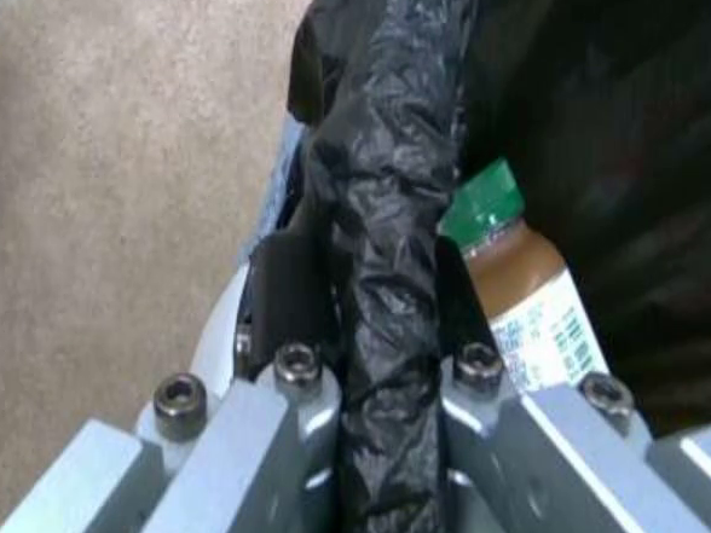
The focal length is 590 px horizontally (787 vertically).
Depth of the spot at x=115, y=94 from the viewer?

The camera is 56.9 cm from the spot at x=115, y=94.

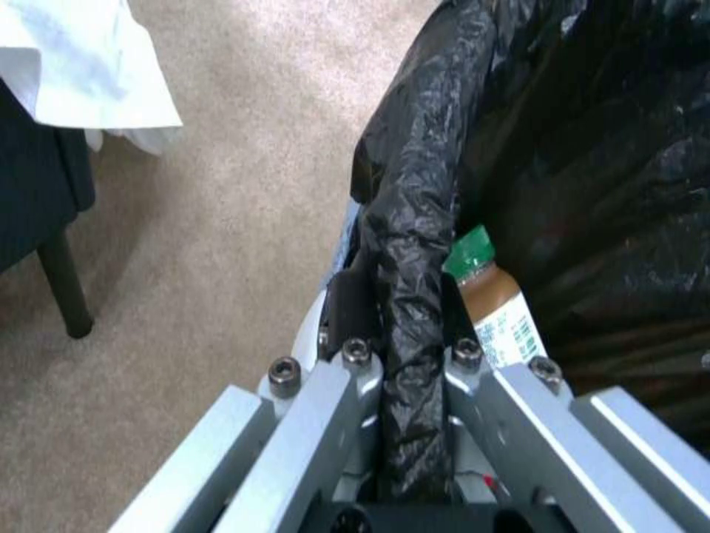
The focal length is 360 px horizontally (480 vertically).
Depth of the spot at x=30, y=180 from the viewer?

The camera is 25.0 cm from the spot at x=30, y=180.

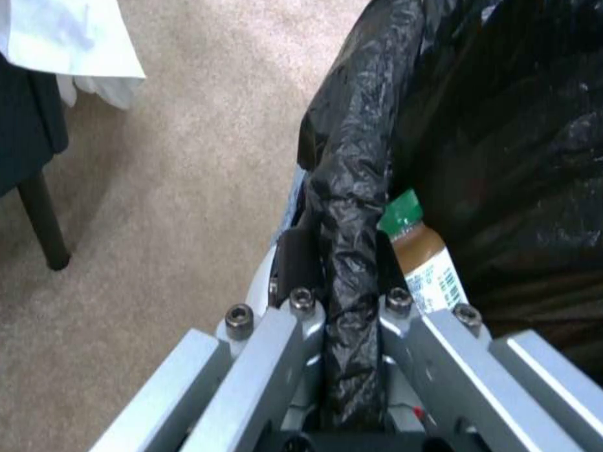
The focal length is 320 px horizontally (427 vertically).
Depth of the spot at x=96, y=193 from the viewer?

The camera is 48.6 cm from the spot at x=96, y=193.

